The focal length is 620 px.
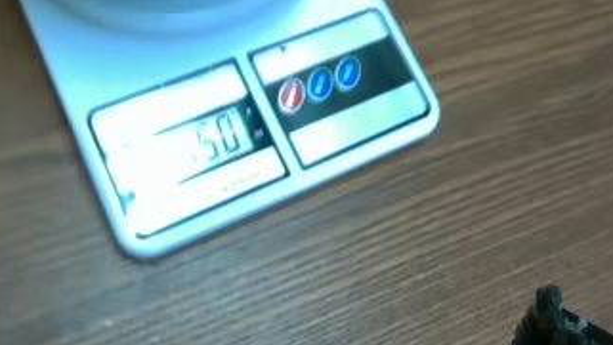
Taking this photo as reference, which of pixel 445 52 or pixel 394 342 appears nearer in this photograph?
pixel 394 342

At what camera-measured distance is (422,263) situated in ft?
0.909

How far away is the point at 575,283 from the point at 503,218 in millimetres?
40

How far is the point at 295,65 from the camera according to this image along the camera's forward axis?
10.70 inches

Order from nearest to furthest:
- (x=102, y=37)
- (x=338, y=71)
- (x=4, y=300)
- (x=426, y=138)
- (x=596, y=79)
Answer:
1. (x=4, y=300)
2. (x=102, y=37)
3. (x=338, y=71)
4. (x=426, y=138)
5. (x=596, y=79)

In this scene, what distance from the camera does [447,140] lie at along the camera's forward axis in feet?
0.984

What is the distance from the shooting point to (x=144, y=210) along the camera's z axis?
24.0 cm

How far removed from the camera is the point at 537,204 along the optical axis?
299 mm

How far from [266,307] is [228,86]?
9.2 centimetres

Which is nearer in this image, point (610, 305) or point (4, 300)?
point (4, 300)

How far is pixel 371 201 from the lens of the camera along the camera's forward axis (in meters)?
0.282

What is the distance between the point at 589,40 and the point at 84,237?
10.69 inches

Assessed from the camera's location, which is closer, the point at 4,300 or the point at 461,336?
the point at 4,300

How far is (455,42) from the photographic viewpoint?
0.320 metres

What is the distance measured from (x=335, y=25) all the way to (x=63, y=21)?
12.0 cm

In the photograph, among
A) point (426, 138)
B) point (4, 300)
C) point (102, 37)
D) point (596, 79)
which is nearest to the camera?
point (4, 300)

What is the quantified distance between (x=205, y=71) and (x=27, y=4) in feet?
0.273

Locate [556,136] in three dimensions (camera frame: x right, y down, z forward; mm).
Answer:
(119, -18, 314)

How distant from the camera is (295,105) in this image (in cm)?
26.8

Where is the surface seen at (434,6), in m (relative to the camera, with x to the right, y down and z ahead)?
(0.066, -0.086, 0.325)

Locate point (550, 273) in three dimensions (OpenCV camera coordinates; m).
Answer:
(0.105, 0.043, 0.289)

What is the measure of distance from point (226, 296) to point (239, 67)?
0.314 ft

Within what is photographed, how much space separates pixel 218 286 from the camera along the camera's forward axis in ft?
0.834
